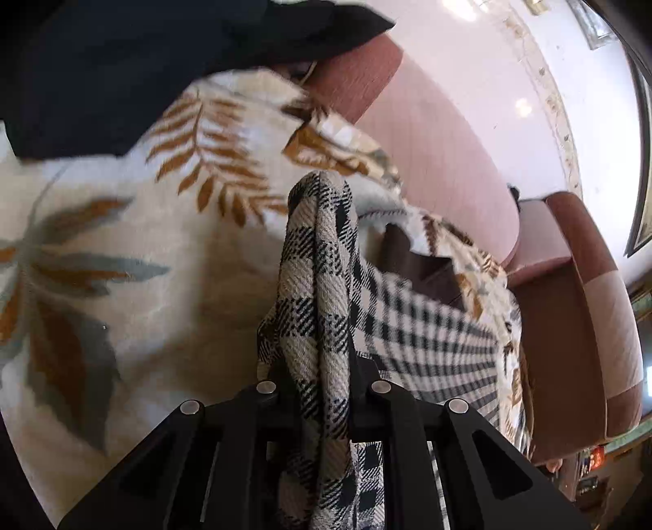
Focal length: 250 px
Prompt: Along the viewing direction, how far away is the point at 230,174, in centimeters? Leave out the unit.
Response: 17.6

Prompt: Of the point at 188,274 and the point at 255,236, which is a longer way from the camera?
Response: point at 255,236

Prompt: What's the distance to the point at 329,102 from the camera position, in centimeters? Leave out the unit.
Response: 32.5

Prompt: Do you think the point at 186,287 or the point at 239,164 is closer to the camera?
Response: point at 186,287

